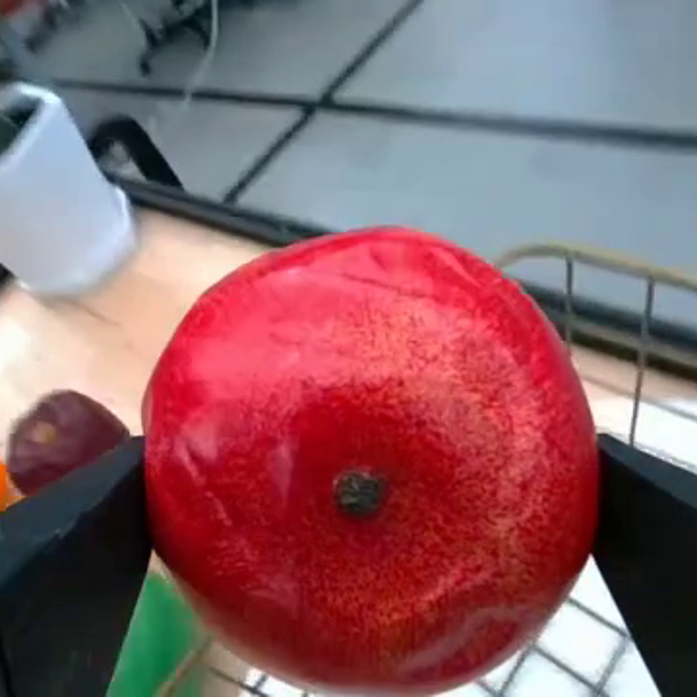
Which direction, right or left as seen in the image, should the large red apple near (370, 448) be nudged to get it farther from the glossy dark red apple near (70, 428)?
right
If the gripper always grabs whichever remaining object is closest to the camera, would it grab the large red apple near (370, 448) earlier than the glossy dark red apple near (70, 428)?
yes
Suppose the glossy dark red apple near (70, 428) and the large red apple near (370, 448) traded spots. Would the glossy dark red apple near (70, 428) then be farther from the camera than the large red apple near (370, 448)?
no
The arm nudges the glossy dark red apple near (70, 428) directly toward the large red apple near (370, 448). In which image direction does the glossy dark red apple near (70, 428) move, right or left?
right
